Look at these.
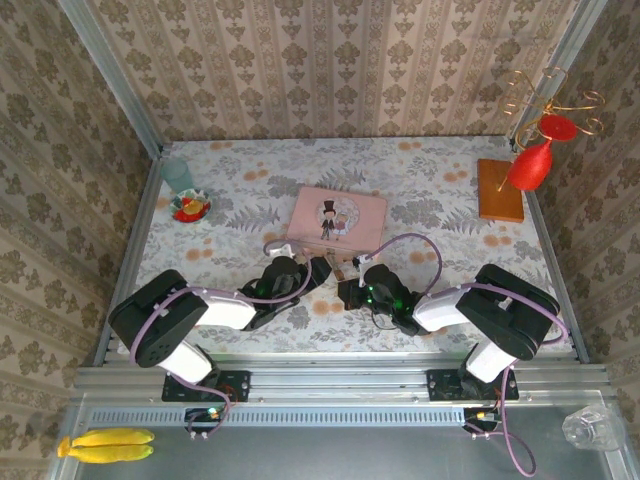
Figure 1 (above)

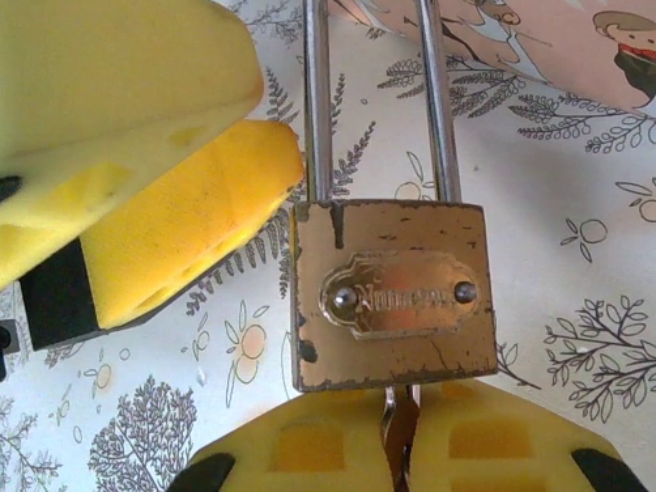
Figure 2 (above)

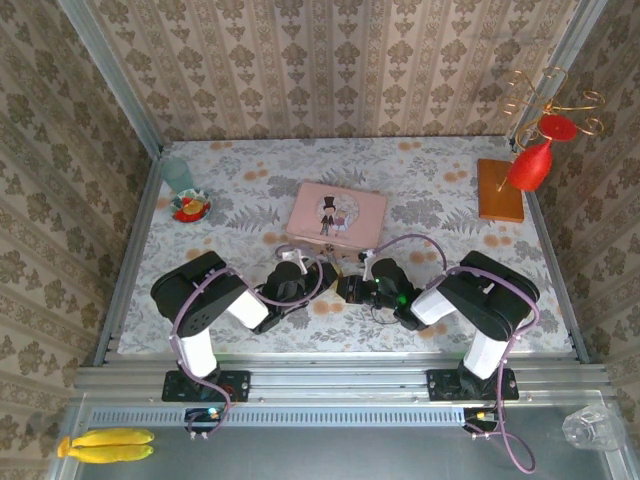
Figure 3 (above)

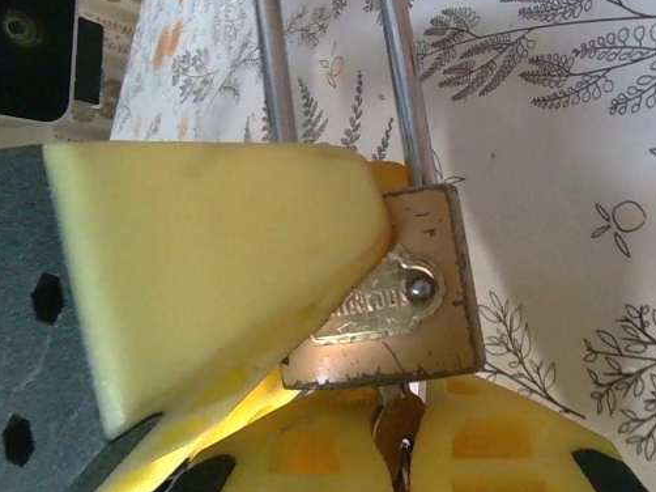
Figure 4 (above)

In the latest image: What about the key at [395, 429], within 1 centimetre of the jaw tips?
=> no
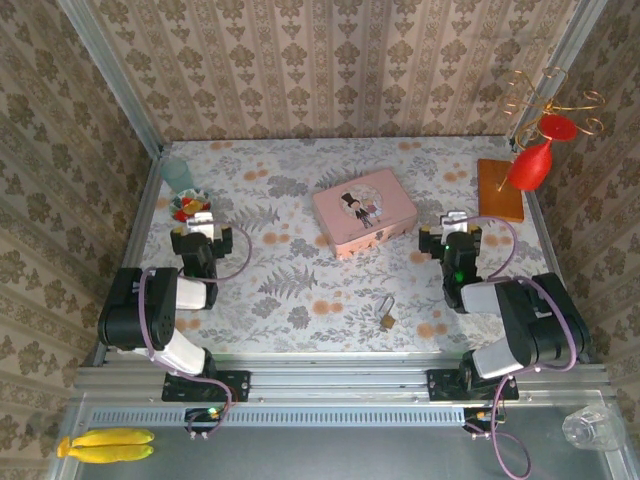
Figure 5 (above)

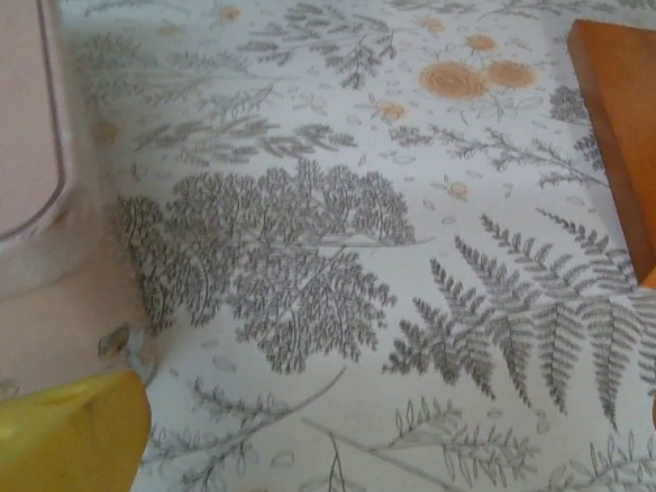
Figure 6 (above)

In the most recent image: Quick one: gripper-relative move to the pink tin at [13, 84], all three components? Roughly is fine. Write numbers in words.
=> ten centimetres left, then four centimetres up, then seven centimetres forward
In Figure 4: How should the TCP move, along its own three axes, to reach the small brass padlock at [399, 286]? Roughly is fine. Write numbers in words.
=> zero centimetres left, then three centimetres up, then one centimetre back
